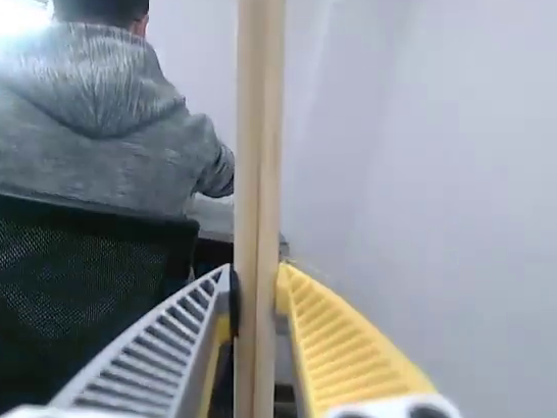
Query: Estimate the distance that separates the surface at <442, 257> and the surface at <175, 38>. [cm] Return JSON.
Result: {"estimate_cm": 110}
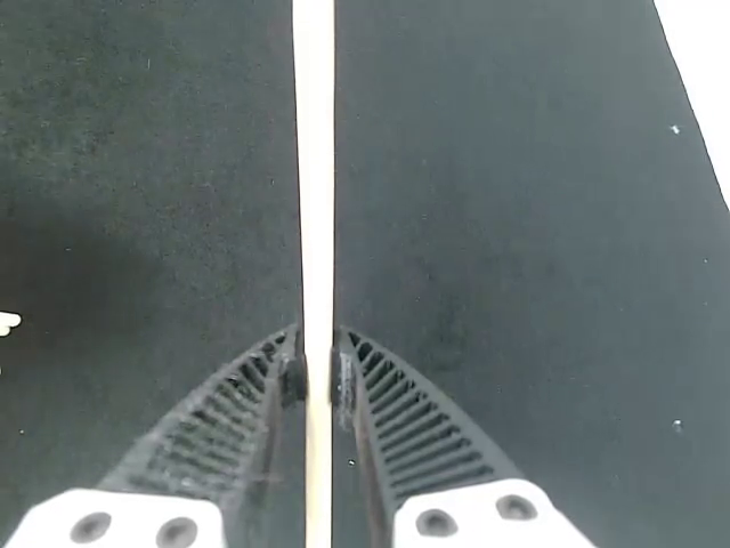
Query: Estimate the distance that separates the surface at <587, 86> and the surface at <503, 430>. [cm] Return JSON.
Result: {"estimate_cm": 27}
